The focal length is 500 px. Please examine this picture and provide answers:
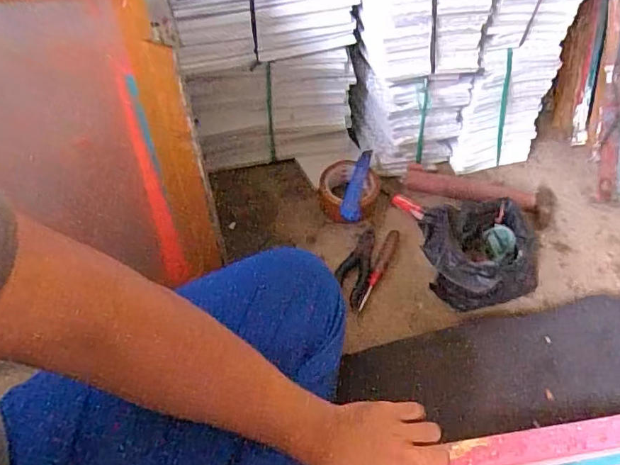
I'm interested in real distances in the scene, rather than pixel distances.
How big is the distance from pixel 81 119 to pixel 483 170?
0.63 metres

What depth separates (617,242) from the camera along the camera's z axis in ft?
2.54

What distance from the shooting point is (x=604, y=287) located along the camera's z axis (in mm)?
731

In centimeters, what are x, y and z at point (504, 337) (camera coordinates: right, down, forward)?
(28.1, 15.1, 69.0)

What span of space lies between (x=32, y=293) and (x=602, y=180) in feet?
2.68

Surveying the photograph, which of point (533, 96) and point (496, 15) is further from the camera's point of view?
point (533, 96)

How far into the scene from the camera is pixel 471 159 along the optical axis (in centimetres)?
89.6

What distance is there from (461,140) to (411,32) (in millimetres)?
264

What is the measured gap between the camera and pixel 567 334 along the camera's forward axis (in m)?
0.68

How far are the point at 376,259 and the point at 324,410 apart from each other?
0.33 metres

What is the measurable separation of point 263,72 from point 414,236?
0.34 m

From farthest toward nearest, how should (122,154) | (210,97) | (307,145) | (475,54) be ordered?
(307,145), (210,97), (475,54), (122,154)

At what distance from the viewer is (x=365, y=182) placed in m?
0.85

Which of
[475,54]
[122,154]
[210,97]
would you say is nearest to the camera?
[122,154]

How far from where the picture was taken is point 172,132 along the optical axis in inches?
24.75

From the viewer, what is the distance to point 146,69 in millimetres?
586

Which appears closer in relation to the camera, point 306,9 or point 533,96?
point 306,9

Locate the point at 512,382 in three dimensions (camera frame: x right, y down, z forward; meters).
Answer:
(0.281, 0.207, 0.662)

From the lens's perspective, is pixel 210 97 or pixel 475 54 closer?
pixel 475 54

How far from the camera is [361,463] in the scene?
19.46 inches

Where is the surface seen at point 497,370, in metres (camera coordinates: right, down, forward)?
(0.262, 0.192, 0.672)

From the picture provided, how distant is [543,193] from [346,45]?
1.380 feet

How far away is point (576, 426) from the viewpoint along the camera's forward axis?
0.57 metres
